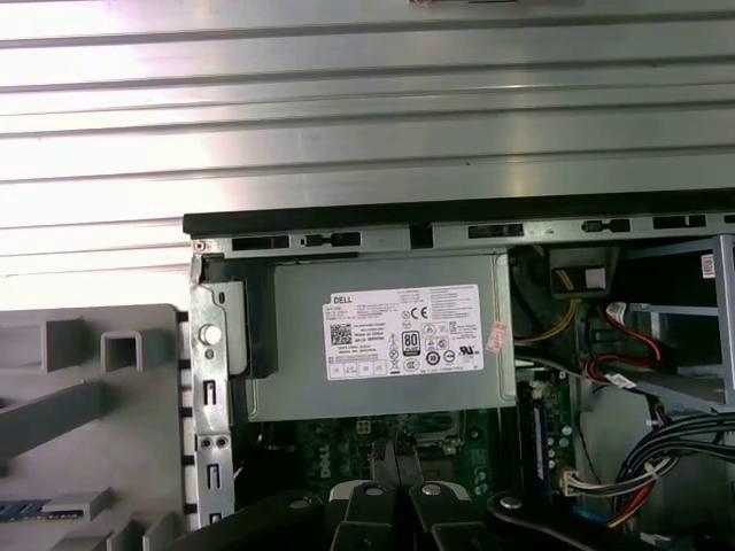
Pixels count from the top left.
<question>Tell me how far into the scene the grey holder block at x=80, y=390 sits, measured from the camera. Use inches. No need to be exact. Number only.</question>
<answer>14</answer>
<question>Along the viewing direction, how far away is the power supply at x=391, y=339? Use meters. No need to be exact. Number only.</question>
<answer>0.22</answer>
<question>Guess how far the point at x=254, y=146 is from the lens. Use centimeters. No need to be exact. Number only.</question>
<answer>39</answer>
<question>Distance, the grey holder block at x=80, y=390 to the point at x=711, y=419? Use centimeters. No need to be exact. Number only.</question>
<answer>45</answer>
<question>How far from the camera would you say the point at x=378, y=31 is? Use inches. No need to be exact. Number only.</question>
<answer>15</answer>
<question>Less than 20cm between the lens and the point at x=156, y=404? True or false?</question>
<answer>False</answer>
